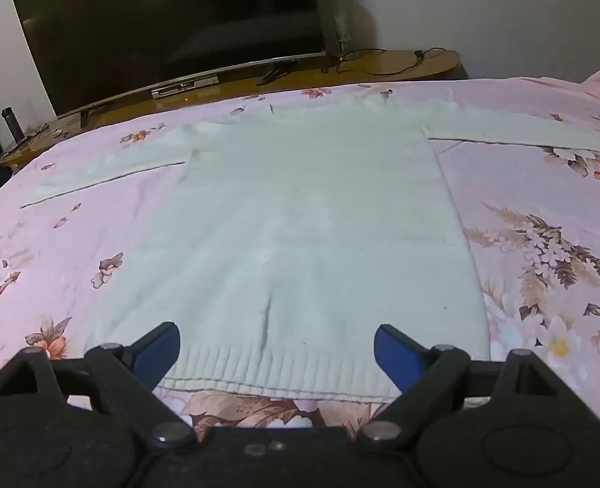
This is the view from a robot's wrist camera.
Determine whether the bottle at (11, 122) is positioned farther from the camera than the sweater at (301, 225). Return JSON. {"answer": true}
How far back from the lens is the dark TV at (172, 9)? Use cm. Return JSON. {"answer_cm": 94.3}
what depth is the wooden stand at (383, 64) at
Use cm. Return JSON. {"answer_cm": 108.2}
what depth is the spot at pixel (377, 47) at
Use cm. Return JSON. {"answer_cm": 113.1}
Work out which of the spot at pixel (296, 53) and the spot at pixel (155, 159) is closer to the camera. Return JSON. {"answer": "spot at pixel (155, 159)"}
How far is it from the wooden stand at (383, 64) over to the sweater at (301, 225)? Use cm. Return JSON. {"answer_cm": 93.5}
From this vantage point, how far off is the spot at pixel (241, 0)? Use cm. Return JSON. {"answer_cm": 92.7}
